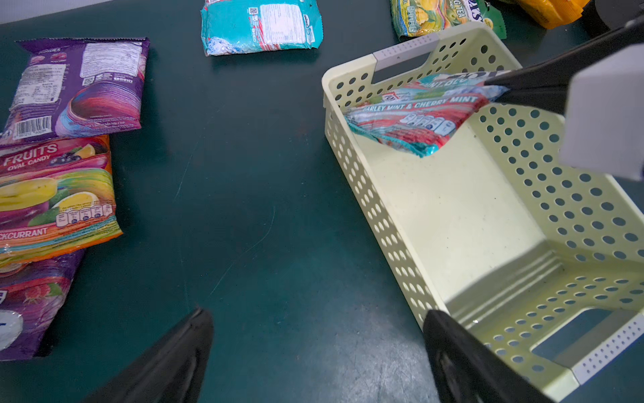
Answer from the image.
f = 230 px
What planar move lines the claw up with the purple bag located at column 79, row 91, no forward motion?
[a] 0.273 meters to the right / 0.071 meters down [b] 0.273 meters to the right / 0.071 meters up [c] 0.273 meters to the left / 0.071 meters down [d] 0.273 meters to the left / 0.071 meters up
d
Teleop check — nudging the hand 0.29 meters forward, would it still be short of the purple bag located at column 79, row 91?
[a] Yes [b] No
b
Along the approach vector, what's the offset from the TCP to the basket located at column 508, row 235?
[a] 0.154 meters [b] 0.353 meters [c] 0.233 meters [d] 0.535 meters
a
Tell me whether the basket located at column 508, row 235 is left or right of the end effector.
[a] right [b] left
a
